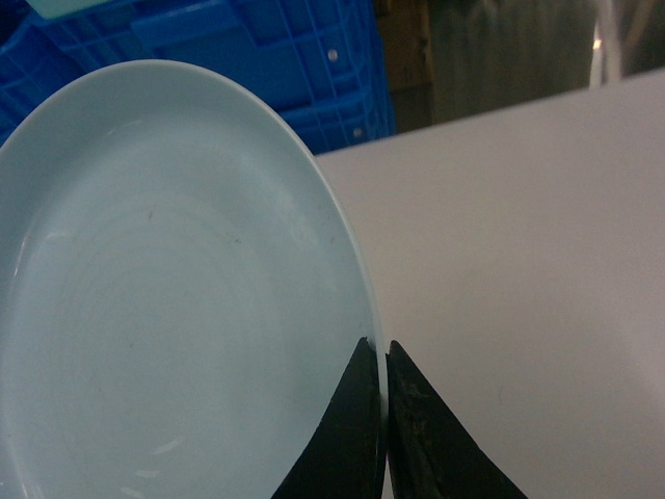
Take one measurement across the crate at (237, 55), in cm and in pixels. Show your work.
Actual size ≈ 33.0 cm
Edge pixels: (67, 55), (369, 55)
Apparent size = 369 - 67 = 302 px
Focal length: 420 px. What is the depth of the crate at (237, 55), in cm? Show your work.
Depth = focal length · actual size / apparent size = 420 · 33.0 / 302 = 45.9 cm
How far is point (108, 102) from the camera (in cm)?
13.4
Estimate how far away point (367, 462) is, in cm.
6.6
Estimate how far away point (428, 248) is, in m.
0.403
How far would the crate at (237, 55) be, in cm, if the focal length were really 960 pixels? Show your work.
Depth = focal length · actual size / apparent size = 960 · 33.0 / 302 = 104.9 cm
